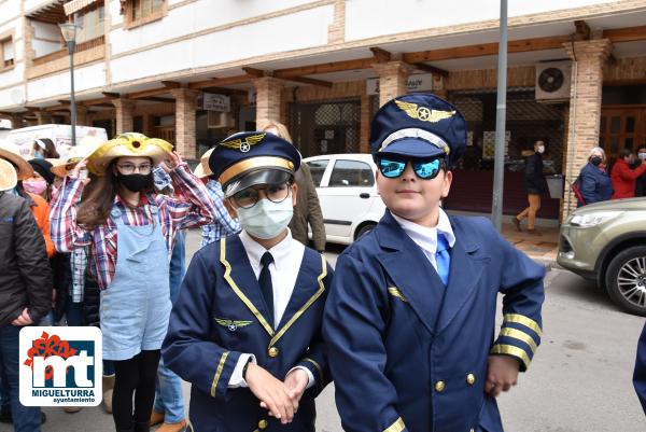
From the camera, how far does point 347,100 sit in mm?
16016

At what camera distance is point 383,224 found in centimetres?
157

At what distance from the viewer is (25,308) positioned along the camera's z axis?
2787 millimetres

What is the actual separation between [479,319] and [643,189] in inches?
396

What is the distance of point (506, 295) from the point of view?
1.66 m

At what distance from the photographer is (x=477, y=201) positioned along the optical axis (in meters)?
13.8

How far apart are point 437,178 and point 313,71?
12.7 metres

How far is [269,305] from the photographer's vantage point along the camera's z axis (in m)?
1.71

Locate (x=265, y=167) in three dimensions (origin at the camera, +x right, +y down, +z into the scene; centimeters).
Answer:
(-19, -16, 173)

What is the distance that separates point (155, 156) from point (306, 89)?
47.7ft

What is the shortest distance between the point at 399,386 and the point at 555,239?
1001 cm

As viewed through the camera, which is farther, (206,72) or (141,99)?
(141,99)

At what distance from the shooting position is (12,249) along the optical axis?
2725 millimetres

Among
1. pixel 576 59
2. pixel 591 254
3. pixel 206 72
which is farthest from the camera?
pixel 206 72

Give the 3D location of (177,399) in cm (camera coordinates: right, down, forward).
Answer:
(-87, 110, 321)

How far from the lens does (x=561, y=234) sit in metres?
6.69

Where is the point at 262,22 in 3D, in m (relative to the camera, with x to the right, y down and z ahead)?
(-1.53, -4.87, 13.45)

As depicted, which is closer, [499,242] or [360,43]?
[499,242]

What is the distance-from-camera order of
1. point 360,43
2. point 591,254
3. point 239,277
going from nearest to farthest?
point 239,277
point 591,254
point 360,43

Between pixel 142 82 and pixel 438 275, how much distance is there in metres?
17.3

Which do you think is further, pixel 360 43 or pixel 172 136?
pixel 172 136

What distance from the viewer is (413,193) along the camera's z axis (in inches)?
59.9

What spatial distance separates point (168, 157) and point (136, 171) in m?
0.19
